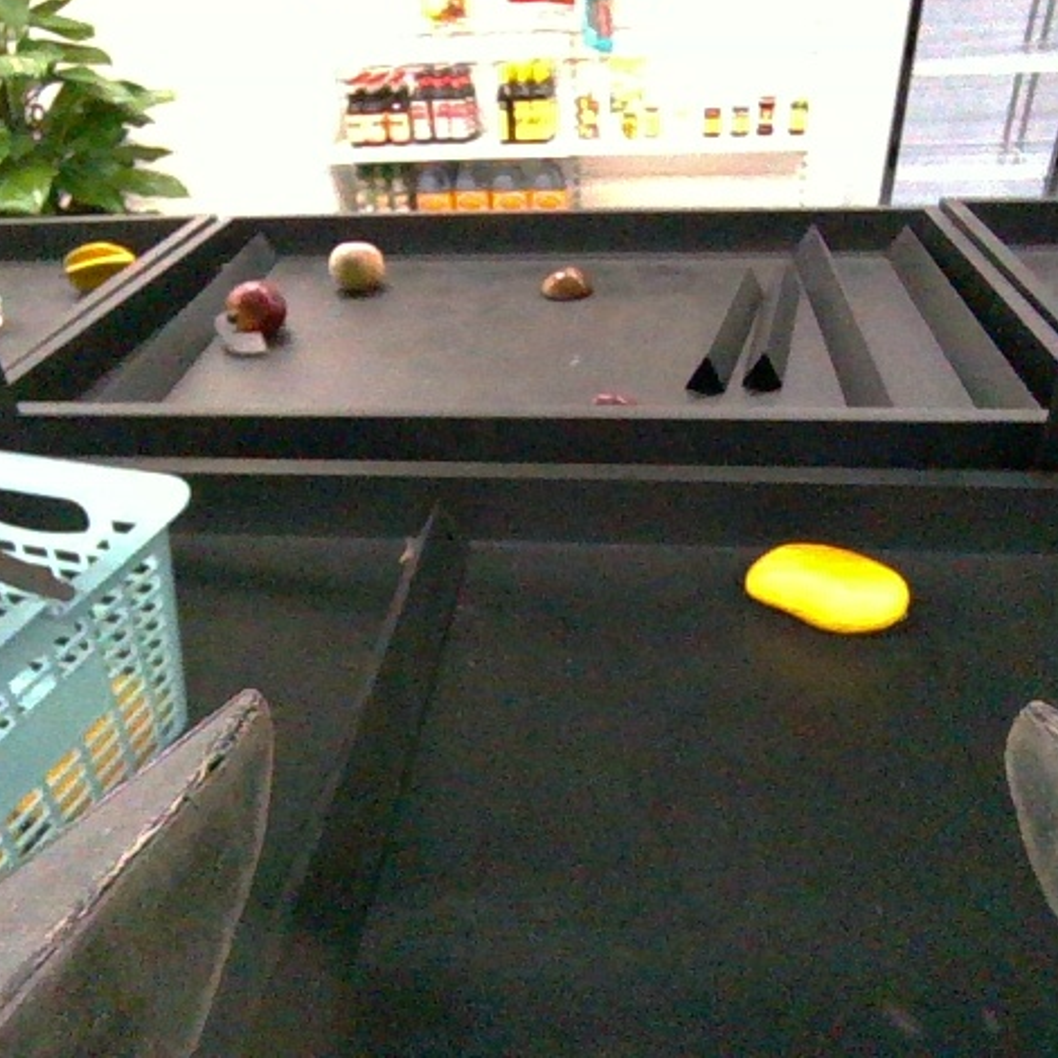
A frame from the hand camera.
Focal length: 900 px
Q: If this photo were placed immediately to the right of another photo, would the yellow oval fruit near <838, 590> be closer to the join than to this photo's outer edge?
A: no
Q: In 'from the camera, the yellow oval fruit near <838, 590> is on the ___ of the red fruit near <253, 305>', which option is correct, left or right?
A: right
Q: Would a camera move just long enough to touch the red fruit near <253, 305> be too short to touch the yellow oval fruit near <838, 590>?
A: no
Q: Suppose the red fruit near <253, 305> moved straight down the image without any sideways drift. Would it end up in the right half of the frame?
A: no
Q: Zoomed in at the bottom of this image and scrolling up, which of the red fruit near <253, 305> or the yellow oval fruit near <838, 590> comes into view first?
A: the yellow oval fruit
